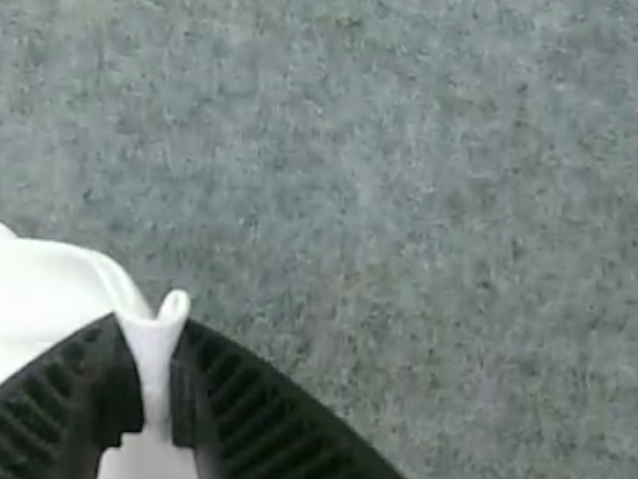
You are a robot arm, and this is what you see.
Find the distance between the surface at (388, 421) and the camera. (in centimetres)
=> 18.3 cm.
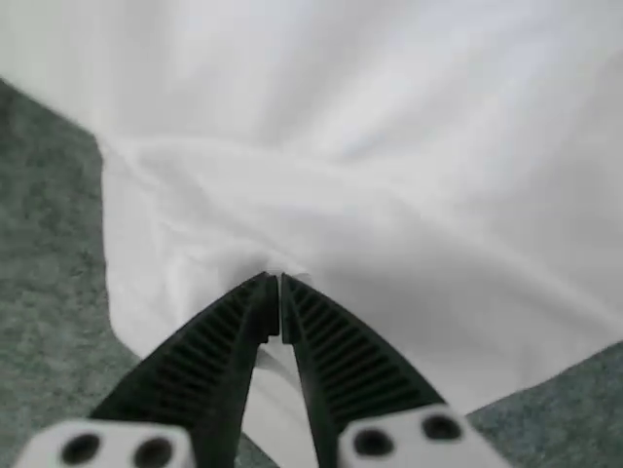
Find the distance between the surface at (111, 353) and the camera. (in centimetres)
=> 14.0 cm.
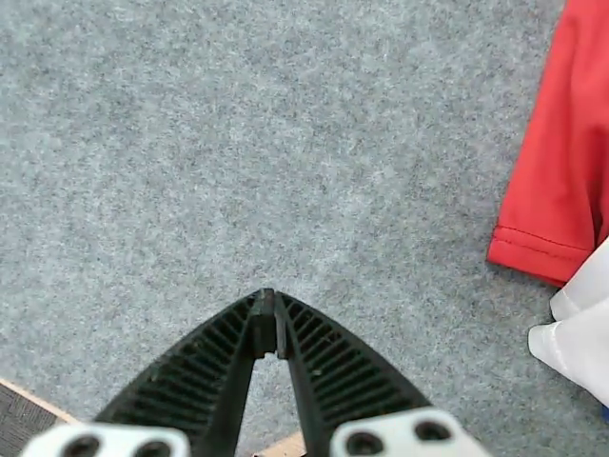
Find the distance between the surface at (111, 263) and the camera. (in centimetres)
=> 23.4 cm.
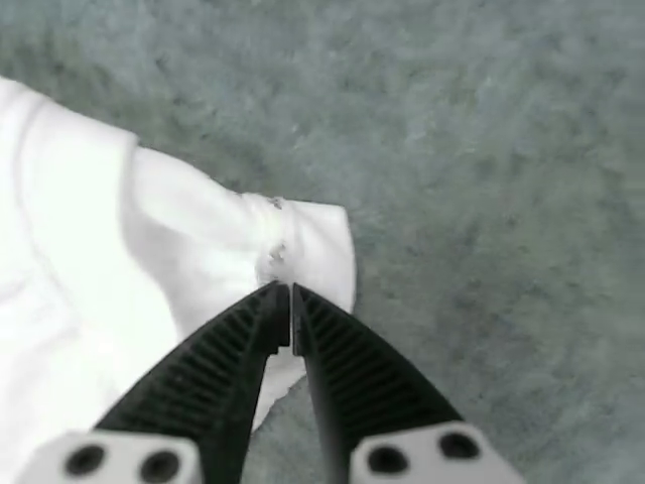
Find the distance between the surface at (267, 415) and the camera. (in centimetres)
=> 14.3 cm.
